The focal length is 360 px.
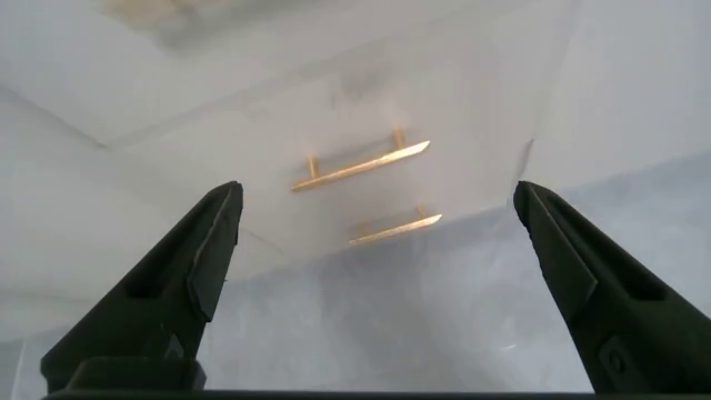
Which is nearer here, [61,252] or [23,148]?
[23,148]

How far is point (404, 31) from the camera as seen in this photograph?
0.296 metres

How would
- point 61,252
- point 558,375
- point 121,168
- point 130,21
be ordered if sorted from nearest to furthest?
1. point 130,21
2. point 121,168
3. point 61,252
4. point 558,375

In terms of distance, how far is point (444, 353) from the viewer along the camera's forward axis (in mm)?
728

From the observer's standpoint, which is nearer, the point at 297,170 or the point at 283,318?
the point at 297,170

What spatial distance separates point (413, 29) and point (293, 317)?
2.328 ft

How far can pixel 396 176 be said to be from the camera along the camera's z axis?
1.646 ft

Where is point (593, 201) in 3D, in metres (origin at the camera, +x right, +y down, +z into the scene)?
(0.502, 0.007, 0.754)

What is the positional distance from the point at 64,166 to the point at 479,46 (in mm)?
403

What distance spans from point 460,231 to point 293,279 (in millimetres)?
404

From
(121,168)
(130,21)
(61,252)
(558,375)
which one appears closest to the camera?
(130,21)

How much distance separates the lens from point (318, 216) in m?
0.563

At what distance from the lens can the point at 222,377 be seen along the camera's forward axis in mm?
836

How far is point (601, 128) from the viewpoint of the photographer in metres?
0.513

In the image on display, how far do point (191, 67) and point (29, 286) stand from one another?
21.46 inches

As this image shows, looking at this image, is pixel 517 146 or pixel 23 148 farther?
pixel 517 146

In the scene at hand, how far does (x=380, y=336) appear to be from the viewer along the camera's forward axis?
0.775m

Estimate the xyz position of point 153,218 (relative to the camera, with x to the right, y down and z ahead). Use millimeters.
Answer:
(-254, 25, 464)

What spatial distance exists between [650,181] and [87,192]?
0.956 meters

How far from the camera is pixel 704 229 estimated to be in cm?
67.1

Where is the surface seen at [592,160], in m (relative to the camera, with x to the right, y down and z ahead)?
(0.401, -0.064, 0.606)

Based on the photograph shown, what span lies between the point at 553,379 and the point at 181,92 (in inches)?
30.11

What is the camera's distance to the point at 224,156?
38.3 centimetres
